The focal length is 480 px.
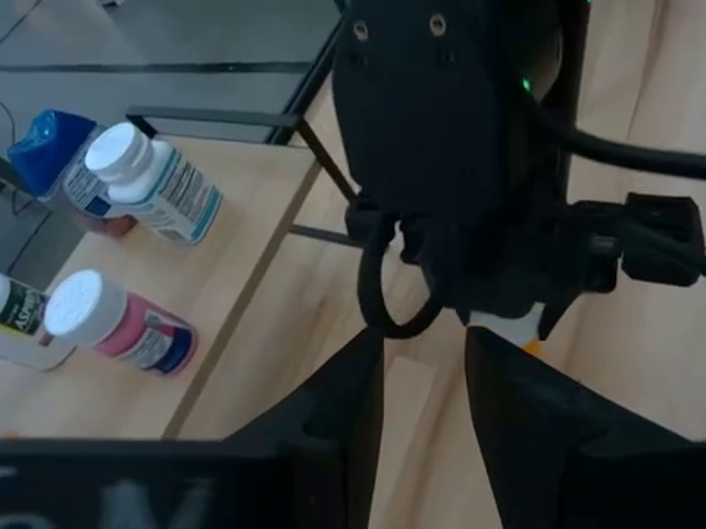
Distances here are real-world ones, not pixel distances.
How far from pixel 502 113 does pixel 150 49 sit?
132.44 inches

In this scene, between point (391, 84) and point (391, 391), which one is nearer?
point (391, 84)

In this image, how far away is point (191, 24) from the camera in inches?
115.67

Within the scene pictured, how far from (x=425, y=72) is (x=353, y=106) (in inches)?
1.02

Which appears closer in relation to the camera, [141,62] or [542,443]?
[542,443]

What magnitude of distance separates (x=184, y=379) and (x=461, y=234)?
20.7 cm

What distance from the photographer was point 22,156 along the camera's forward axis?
0.341m

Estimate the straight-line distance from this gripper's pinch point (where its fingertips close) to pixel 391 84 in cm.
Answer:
7.7

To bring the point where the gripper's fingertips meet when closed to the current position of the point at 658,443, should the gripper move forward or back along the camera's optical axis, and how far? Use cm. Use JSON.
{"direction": "back", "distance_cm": 5.2}

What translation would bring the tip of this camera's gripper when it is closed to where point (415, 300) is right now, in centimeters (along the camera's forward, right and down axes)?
(32.2, 3.9, 1.3)

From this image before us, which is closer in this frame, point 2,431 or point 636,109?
point 2,431

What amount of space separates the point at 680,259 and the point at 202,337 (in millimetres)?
271

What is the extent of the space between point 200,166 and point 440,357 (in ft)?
0.837

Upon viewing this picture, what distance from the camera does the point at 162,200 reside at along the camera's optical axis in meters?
0.325

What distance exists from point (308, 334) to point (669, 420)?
11.94 inches

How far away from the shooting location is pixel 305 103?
631mm

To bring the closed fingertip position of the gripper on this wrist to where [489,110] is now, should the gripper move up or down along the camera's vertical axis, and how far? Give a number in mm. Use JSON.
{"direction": "up", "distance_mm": 62}

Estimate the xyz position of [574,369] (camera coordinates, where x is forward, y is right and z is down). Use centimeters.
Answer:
(34.7, 16.7, 8.0)

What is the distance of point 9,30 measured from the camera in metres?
3.783

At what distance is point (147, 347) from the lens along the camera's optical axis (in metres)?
0.289

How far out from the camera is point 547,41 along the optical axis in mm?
148

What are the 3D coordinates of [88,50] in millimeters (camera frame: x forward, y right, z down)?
(3322, -1770, -1439)

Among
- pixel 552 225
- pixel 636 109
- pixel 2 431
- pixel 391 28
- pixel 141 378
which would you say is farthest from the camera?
pixel 636 109

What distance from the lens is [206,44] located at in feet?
8.969

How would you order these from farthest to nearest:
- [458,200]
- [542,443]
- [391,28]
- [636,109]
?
[636,109] > [458,200] > [391,28] > [542,443]

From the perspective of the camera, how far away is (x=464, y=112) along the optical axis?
13.0 centimetres

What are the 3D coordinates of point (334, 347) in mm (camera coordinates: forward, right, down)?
(441, -16, 77)
